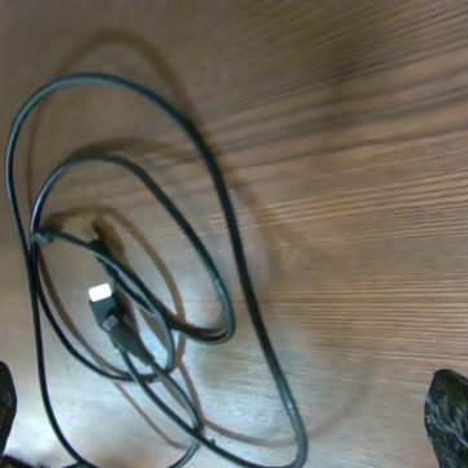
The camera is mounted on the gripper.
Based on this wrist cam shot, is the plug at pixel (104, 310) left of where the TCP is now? Yes
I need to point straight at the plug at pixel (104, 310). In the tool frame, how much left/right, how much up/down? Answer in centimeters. Left: 9.2 cm, down: 11.5 cm
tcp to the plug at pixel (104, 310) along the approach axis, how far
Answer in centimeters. 19.5 cm
